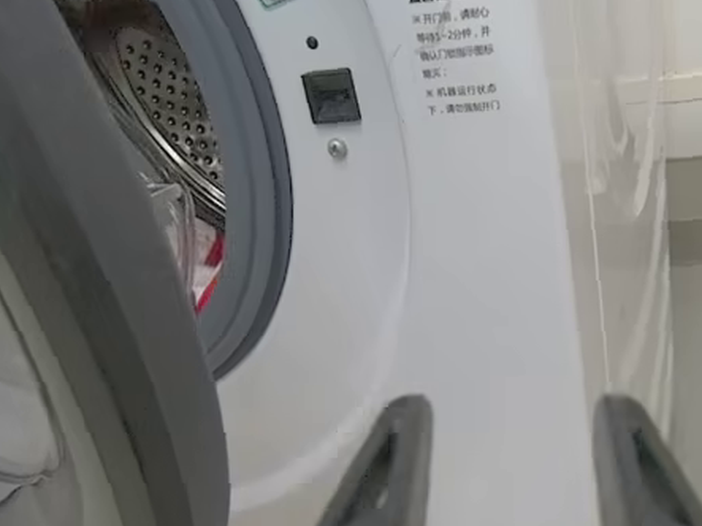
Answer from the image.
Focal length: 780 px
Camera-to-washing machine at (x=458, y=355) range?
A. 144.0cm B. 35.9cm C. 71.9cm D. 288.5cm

B.

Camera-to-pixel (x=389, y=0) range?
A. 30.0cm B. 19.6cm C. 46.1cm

A.

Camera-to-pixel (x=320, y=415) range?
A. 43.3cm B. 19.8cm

A.

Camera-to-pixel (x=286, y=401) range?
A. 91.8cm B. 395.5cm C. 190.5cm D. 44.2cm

D.

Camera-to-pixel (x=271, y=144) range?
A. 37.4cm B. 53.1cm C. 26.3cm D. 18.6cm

A.

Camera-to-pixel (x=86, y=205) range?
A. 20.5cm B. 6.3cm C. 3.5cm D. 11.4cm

A.

